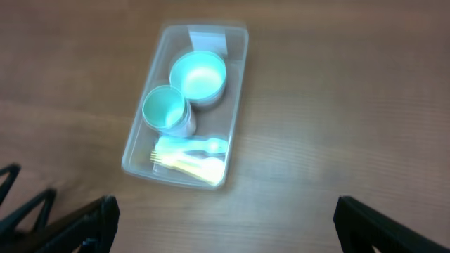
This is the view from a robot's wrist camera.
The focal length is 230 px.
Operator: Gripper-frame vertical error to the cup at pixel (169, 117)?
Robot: 0.100 metres down
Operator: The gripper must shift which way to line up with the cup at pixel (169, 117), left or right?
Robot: left
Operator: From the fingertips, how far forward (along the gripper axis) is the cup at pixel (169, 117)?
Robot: 0.344 metres
